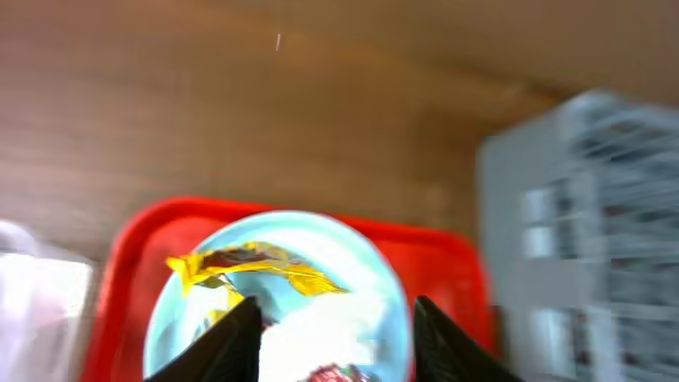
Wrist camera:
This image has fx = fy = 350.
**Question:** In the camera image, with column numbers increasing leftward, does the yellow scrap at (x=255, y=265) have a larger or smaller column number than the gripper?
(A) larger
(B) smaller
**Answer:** A

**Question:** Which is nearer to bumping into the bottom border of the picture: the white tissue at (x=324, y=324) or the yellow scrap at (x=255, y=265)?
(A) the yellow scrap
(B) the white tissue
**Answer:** B

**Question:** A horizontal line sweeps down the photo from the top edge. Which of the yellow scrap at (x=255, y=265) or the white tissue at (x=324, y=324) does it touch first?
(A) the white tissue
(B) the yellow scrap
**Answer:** B

